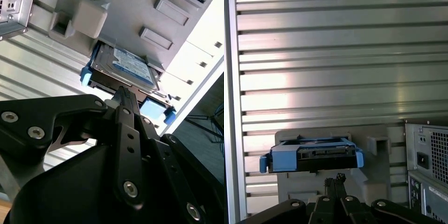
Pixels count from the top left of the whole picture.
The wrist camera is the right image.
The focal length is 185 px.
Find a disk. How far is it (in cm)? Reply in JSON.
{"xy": [311, 156], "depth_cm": 20.7}
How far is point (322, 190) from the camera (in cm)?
35.0
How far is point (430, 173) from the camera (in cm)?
30.3
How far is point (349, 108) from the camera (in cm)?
36.4
